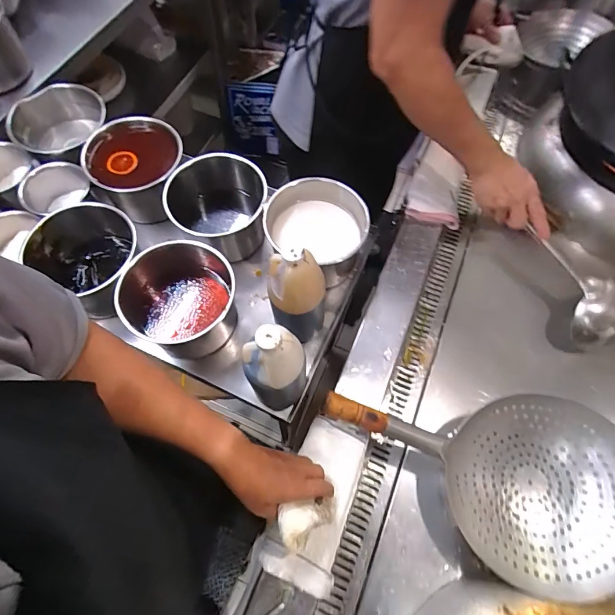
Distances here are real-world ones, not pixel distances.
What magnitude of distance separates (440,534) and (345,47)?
0.763 m

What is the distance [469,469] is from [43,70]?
1.252m

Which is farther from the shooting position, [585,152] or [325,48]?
[585,152]

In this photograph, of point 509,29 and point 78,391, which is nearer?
point 78,391

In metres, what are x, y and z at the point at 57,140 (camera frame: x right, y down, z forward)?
(-0.506, -0.338, 0.750)

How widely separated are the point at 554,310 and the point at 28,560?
2.719 feet

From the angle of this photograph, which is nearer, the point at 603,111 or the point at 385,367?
the point at 385,367

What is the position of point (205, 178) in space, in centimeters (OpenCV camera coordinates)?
(-19.1, -24.1, 69.7)

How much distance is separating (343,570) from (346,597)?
32mm

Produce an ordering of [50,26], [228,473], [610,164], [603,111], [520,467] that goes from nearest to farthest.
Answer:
[228,473] < [520,467] < [610,164] < [603,111] < [50,26]

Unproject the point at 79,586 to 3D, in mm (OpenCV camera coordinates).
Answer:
(-116, 141, 190)

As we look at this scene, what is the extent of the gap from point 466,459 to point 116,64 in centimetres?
133.1

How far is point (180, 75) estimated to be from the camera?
1.248 m

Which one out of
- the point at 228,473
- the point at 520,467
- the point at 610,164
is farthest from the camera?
the point at 610,164

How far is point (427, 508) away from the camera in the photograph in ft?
2.065

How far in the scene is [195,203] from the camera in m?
0.678

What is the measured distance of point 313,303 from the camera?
53.6 cm

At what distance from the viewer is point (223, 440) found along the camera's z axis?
1.519 ft

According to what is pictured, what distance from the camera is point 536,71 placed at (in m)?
0.878

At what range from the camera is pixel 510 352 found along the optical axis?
2.451 ft

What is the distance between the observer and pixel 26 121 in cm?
69.5

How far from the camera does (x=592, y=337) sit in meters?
0.640

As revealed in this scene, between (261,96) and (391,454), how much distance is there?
1349 millimetres
